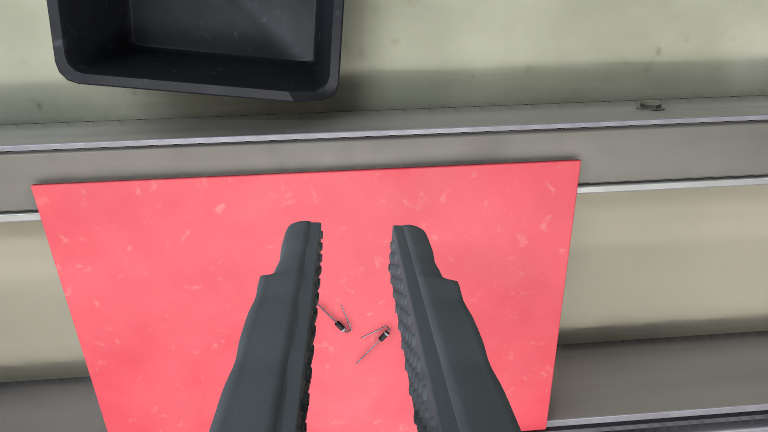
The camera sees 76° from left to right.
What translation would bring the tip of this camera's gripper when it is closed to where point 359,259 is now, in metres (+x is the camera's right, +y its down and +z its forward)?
(-0.006, 0.018, 0.153)

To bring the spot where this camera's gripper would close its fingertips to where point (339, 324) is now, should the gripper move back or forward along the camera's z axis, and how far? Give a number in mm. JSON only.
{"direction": "forward", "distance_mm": 167}

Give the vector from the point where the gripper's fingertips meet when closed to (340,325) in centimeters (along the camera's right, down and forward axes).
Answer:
(-2.0, 6.4, 16.7)

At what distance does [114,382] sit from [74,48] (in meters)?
0.220

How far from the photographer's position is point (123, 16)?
1.053 feet

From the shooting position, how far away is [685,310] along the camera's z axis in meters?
0.473

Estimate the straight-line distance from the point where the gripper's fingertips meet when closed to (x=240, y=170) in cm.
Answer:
15.6

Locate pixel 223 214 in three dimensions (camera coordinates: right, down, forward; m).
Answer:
(-0.098, -0.001, 0.303)

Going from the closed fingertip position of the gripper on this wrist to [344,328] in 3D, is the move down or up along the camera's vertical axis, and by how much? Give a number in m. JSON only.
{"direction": "down", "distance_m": 0.067}

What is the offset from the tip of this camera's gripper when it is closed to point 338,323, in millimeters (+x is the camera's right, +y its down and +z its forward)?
(-21, 63, 167)

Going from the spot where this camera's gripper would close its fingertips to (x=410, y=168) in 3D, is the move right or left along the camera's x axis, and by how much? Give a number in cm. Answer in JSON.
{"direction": "right", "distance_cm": 2.6}

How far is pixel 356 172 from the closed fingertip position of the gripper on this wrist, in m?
0.136

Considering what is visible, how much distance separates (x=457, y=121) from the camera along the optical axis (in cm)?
31.8

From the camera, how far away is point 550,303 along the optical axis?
345 mm

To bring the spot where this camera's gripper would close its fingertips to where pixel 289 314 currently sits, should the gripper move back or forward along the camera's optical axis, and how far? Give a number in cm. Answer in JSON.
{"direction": "back", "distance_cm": 5.8}

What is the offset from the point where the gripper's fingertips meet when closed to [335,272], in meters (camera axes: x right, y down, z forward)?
(-0.022, 0.027, 0.156)

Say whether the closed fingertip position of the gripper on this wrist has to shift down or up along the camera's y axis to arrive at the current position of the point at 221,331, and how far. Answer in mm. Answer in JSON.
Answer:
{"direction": "down", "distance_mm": 68}

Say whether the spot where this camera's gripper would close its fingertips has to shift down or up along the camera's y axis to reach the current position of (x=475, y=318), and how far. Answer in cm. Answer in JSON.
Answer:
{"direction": "down", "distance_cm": 6.2}
